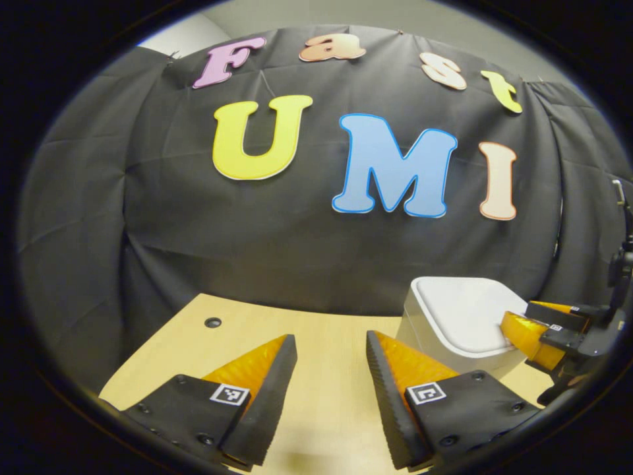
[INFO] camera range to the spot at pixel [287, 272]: 61.5 cm.
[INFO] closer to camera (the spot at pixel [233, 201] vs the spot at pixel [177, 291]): The spot at pixel [233, 201].
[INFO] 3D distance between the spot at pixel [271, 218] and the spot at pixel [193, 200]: 28.3 cm.
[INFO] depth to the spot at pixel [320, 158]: 53.2 cm.
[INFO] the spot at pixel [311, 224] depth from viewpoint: 57.7 cm.
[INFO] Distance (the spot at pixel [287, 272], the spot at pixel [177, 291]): 50.1 cm.
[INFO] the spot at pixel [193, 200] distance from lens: 59.3 cm.
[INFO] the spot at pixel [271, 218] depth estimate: 58.5 cm.
